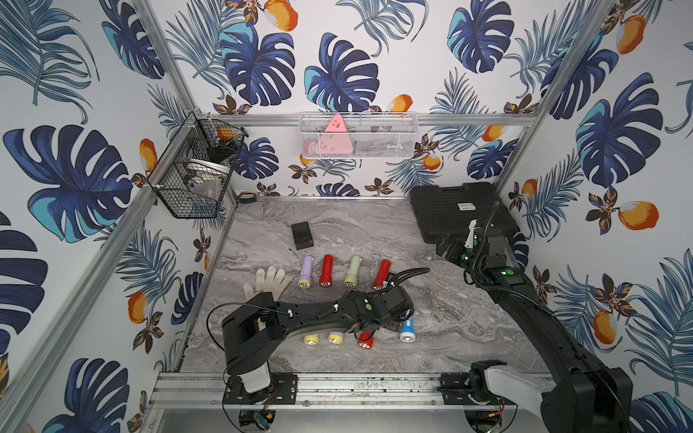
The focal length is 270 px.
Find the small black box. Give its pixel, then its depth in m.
(301, 232), 1.074 m
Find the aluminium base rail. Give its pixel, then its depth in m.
(336, 391), 0.773 m
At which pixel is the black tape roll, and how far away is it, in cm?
(244, 197), 123.2 cm
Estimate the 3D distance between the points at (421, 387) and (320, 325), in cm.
46.3
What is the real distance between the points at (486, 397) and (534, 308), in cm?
34.5
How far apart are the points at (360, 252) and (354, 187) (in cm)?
33.9
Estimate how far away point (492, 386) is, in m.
0.636
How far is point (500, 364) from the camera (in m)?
0.666
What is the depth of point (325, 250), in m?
1.069
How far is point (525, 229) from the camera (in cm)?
103.0
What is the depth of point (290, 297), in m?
0.946
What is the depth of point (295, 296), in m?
0.945
